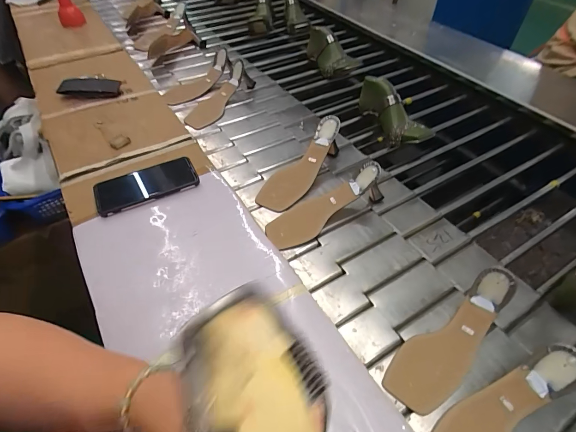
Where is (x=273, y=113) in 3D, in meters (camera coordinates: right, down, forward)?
(-0.036, -0.248, 0.816)

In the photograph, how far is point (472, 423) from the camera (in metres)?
0.382

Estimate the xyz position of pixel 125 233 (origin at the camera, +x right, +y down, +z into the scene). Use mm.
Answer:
(-252, 28, 522)

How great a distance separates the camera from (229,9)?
1280 millimetres

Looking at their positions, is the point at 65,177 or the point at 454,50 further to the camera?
the point at 454,50

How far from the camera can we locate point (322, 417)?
194 millimetres

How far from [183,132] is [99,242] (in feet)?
0.923

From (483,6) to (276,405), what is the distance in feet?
5.831

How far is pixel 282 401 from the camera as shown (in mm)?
186

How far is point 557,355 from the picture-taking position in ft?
1.230

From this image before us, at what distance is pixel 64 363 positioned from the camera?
28.4 cm

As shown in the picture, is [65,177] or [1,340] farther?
[65,177]

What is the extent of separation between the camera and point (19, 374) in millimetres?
268

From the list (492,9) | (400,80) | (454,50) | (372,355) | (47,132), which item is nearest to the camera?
(372,355)

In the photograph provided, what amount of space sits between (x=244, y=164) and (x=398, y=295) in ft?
1.282

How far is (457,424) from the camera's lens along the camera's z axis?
1.262 feet

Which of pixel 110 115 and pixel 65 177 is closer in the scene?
pixel 65 177

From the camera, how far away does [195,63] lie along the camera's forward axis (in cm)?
98.7

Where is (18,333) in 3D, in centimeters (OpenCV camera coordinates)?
(-24.1, 10.5, 30.1)

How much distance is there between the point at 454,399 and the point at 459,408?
12 millimetres

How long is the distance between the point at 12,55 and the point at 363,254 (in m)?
1.783

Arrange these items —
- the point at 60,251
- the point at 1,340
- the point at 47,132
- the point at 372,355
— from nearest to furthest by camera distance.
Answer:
1. the point at 1,340
2. the point at 372,355
3. the point at 47,132
4. the point at 60,251

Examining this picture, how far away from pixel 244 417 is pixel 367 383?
0.795ft
